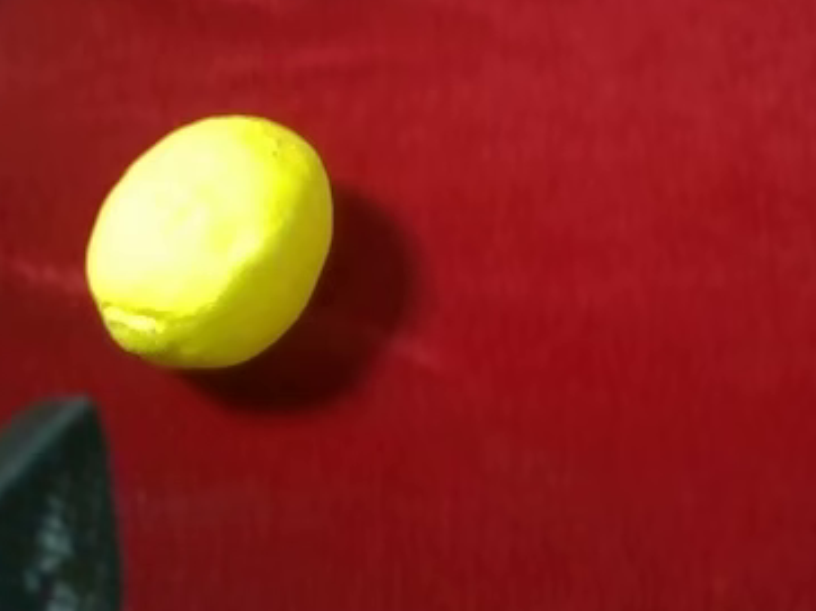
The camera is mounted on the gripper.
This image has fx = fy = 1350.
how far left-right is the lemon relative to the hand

11 cm left

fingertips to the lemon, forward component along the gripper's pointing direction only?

~24 cm

